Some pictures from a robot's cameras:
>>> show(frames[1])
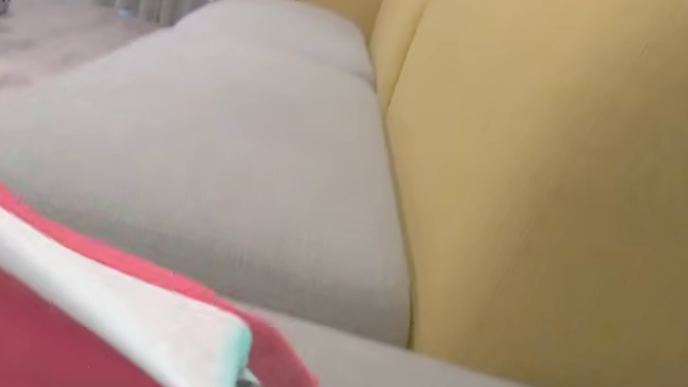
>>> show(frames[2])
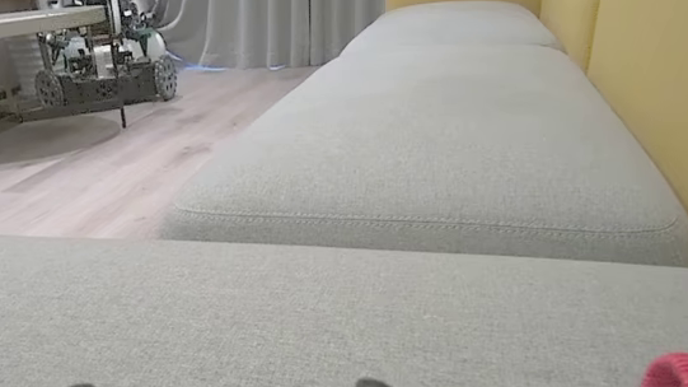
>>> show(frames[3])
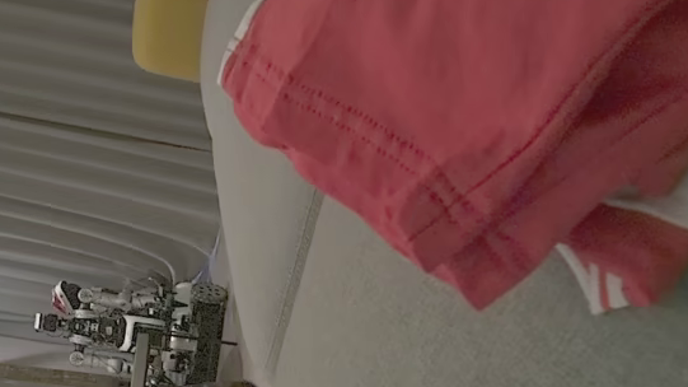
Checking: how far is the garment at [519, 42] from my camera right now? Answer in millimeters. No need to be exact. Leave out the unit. 155
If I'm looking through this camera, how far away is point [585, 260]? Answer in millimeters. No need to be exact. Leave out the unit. 192
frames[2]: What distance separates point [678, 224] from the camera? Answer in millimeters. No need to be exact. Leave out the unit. 639
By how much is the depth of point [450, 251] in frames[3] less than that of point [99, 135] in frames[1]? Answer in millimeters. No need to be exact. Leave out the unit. 520
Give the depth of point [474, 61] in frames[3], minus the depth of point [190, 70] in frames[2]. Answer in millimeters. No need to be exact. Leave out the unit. -3456
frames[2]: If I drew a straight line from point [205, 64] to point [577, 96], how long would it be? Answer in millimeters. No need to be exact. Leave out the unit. 2972
